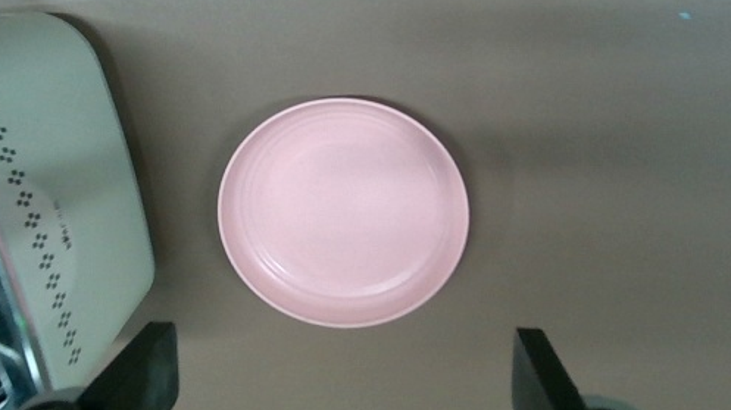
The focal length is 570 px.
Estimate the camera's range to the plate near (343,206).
around 47.2 cm
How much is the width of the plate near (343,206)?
around 20.2 cm
